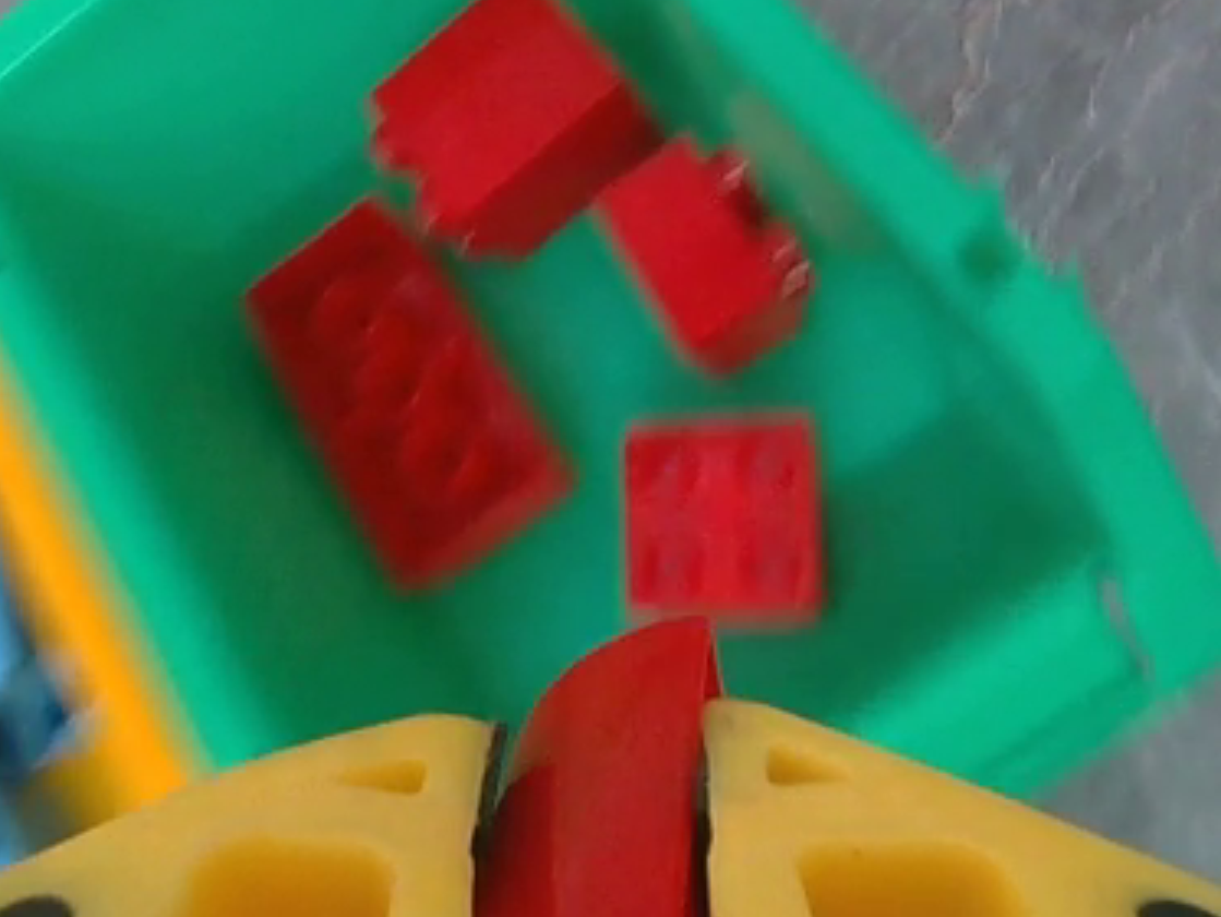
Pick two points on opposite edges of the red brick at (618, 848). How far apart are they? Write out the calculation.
Real span ≈ 1.2 cm
Edge pixels: (486, 846), (702, 850)
Span in the image = √((702 - 486)² + (850 - 846)²) = 216 px
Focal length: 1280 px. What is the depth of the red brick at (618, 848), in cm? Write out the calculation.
Distance from the camera = focal length × real span / span in the image = 1280 × 1.2 / 216 = 7.1 cm
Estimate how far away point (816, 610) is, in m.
0.203
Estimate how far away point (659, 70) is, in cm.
24.5
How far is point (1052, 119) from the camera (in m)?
0.230
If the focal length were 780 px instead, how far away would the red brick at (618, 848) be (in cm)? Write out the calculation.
Distance from the camera = focal length × real span / span in the image = 780 × 1.2 / 216 = 4.3 cm
